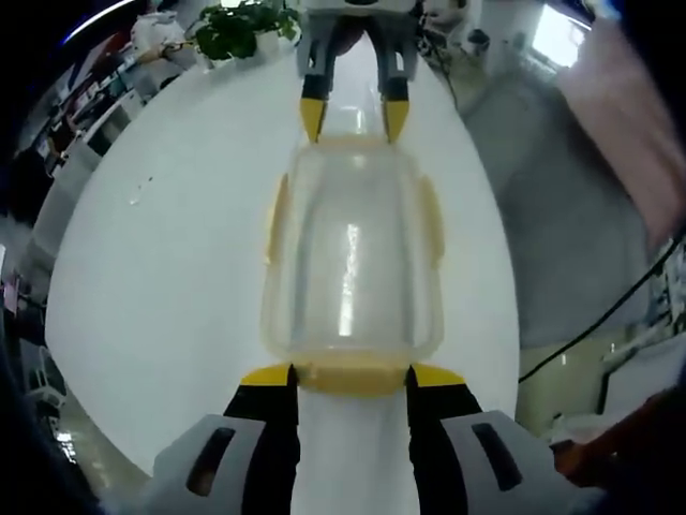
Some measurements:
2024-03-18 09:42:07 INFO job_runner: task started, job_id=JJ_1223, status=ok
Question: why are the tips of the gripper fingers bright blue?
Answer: they're not blue, they're yellow

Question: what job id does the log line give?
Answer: JJ_1223

Question: The round white table at column 161, row 269 to the surface at column 230, row 87, how far?
Answer: 53.3 centimetres

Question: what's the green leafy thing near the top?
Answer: a potted plant

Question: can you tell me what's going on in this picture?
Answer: a clear plastic container with yellowish clips sits on a white table between two grippers with yellow-tipped fingers, with a cluttered room in the background.

